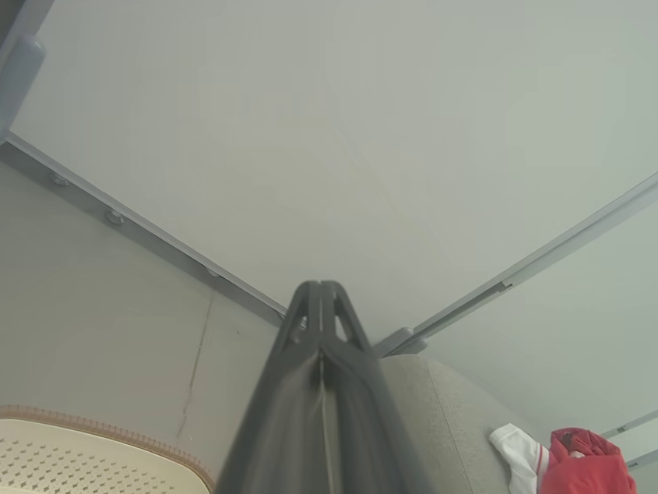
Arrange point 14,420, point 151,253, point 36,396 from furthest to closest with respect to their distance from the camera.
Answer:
point 151,253
point 36,396
point 14,420

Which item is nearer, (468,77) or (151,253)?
(468,77)

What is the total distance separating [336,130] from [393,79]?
0.391ft

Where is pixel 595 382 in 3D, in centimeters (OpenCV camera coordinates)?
(85.7, 43.6, 122.5)

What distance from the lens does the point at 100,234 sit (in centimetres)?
69.7

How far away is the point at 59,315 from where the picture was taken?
555 mm

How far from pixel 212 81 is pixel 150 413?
1.674ft

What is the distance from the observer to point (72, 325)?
560 millimetres

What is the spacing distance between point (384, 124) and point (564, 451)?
1.867 feet

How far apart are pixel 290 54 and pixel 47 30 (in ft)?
1.107

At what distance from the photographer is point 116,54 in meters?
0.529

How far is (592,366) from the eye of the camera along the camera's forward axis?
3.885 feet

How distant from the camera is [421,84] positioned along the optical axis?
59.7 cm

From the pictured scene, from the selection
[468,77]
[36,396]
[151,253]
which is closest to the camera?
[36,396]

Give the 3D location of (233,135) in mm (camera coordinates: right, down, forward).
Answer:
(-158, -184, 628)

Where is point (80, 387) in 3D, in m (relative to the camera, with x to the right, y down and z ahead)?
(-0.343, 0.195, 0.518)

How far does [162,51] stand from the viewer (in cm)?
53.3

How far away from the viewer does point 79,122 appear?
58.8cm

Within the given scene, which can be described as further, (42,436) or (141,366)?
(141,366)

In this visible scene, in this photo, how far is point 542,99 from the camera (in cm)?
62.3

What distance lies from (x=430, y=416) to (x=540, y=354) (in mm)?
756

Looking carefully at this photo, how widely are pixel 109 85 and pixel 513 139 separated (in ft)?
2.193

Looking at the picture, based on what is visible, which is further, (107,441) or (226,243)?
(226,243)
